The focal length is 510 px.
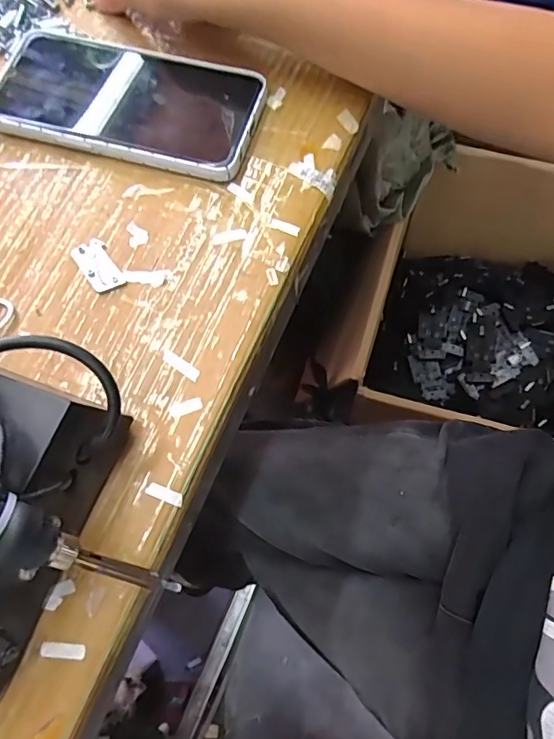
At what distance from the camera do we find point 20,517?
188 mm

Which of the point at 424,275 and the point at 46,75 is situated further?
the point at 424,275

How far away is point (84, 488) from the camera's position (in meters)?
0.238

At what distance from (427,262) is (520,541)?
736mm

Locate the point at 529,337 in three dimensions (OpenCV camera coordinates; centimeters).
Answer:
(43.2, -5.4, 86.9)

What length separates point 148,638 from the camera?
3.065 ft

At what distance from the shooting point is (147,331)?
285 mm

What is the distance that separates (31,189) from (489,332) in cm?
74.7

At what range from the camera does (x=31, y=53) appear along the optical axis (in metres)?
0.349

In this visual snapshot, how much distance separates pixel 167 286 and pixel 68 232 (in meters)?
0.071

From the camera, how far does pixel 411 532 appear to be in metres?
0.425

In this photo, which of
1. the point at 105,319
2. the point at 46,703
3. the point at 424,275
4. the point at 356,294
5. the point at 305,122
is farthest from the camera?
the point at 424,275

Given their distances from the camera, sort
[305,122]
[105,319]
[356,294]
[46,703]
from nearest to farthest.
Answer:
[46,703]
[105,319]
[305,122]
[356,294]

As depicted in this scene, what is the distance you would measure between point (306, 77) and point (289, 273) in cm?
14.4

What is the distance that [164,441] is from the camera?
0.264 metres

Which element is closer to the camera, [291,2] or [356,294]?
[291,2]

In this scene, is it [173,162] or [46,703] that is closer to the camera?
[46,703]

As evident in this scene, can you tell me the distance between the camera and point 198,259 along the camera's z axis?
0.986 feet

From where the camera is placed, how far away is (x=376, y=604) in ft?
1.422

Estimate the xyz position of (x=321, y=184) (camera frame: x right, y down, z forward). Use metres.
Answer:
(0.027, -0.112, 0.318)

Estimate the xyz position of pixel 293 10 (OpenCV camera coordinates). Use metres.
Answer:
(0.009, -0.199, 0.298)

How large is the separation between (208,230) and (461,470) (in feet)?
0.979

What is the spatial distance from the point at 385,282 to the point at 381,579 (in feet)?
1.677
